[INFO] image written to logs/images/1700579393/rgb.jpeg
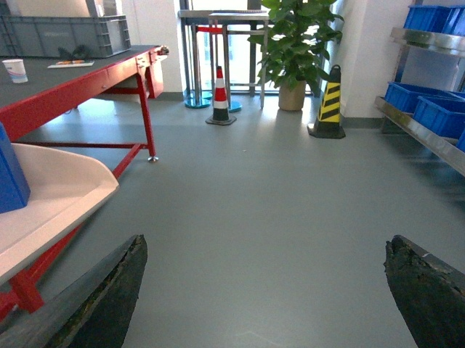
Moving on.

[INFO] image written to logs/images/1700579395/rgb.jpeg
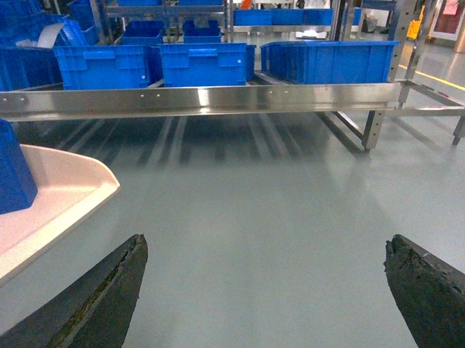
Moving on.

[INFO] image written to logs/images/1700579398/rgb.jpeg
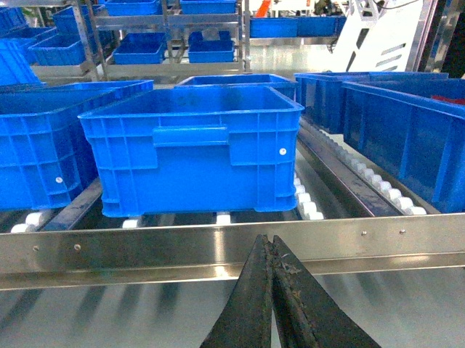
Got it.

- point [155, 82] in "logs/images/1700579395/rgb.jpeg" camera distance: 1.27 m
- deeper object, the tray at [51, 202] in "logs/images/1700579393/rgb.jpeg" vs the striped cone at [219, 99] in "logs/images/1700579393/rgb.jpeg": the striped cone
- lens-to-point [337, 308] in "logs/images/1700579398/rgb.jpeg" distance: 0.07 m
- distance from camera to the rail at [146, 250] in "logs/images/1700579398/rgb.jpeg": 0.42 m
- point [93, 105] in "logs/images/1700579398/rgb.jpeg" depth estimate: 0.62 m
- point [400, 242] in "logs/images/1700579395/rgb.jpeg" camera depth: 0.10 m
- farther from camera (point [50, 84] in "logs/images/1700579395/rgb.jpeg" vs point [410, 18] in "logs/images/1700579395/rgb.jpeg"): point [50, 84] in "logs/images/1700579395/rgb.jpeg"
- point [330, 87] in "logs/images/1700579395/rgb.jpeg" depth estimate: 1.09 m
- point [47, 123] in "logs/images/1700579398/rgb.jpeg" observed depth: 0.45 m
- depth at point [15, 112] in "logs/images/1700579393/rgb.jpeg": 0.95 m
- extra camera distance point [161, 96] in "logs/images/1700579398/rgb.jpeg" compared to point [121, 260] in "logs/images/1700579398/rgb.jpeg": 0.36 m
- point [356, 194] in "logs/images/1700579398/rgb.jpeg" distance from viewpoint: 0.49 m
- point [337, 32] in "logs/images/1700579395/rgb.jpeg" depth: 1.71 m
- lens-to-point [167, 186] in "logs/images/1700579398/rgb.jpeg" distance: 0.45 m
